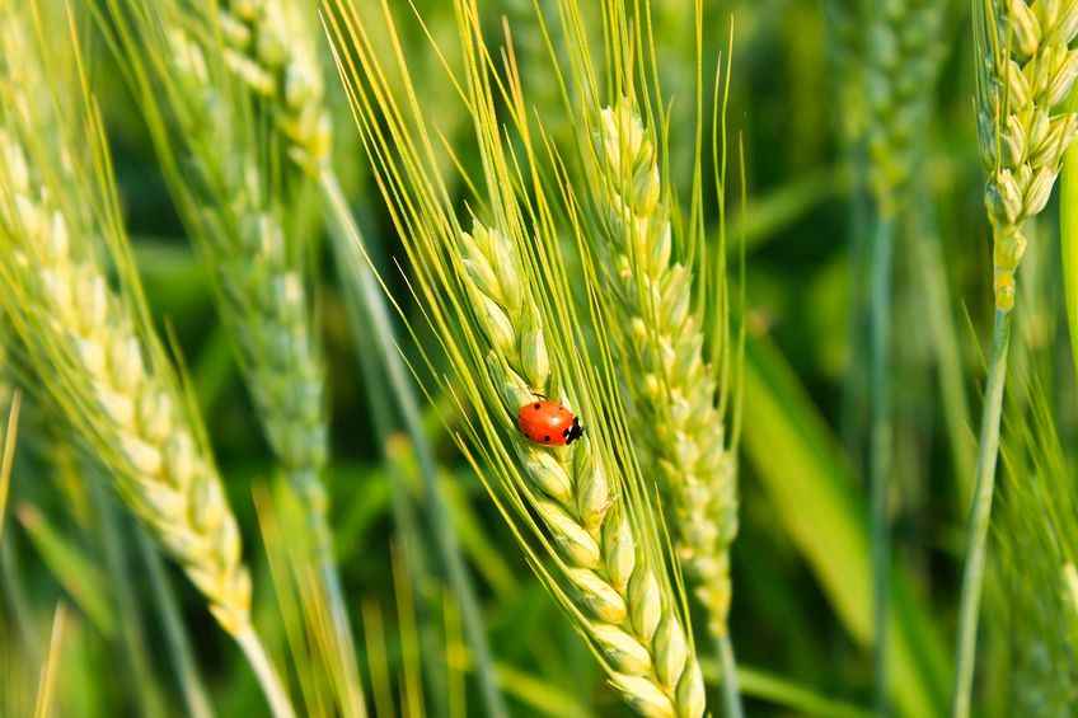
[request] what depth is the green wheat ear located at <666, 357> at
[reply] Close to 20.5 cm.
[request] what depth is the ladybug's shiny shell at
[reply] Close to 19.1 cm.
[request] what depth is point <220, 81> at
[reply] Close to 24.1 cm.
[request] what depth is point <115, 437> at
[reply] Close to 22.4 cm.
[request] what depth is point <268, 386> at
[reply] Close to 24.4 cm.
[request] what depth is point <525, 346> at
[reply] Close to 19.0 cm.
